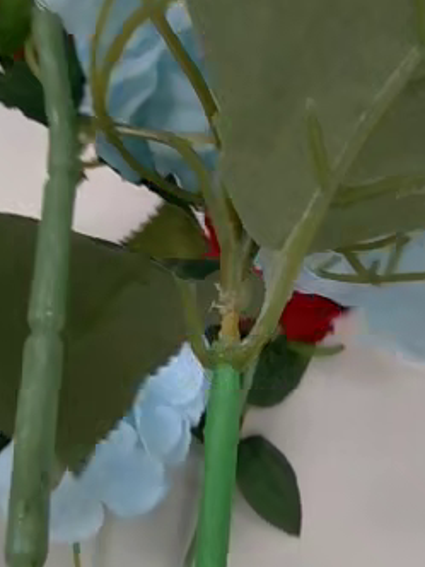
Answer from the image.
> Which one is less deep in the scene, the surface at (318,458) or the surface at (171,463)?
I'd say the surface at (171,463).
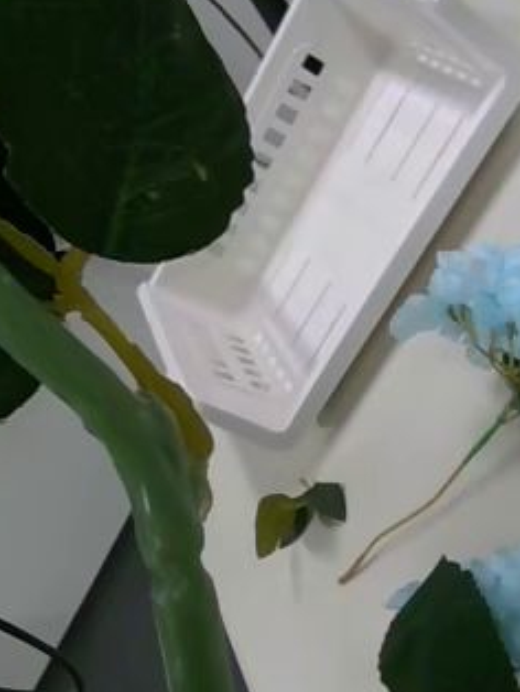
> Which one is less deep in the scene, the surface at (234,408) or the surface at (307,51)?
I'd say the surface at (234,408).
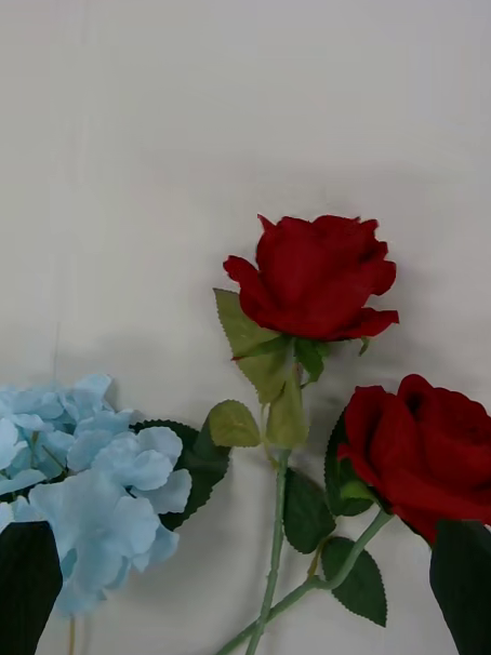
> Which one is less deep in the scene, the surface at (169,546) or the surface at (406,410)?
I'd say the surface at (406,410).
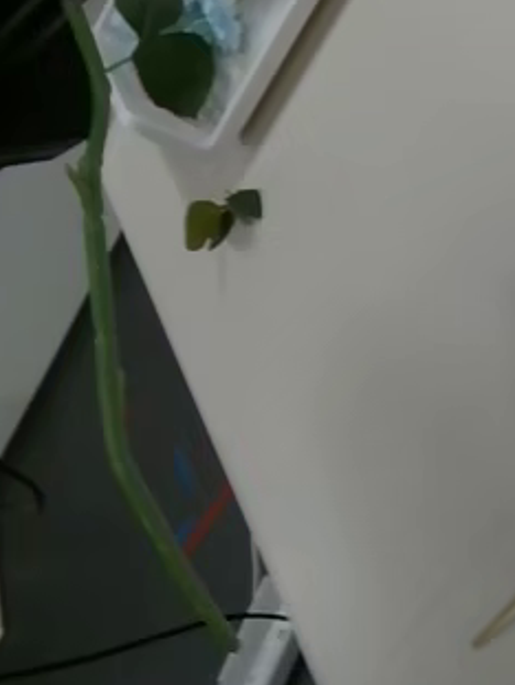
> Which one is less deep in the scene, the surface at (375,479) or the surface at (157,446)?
I'd say the surface at (375,479).
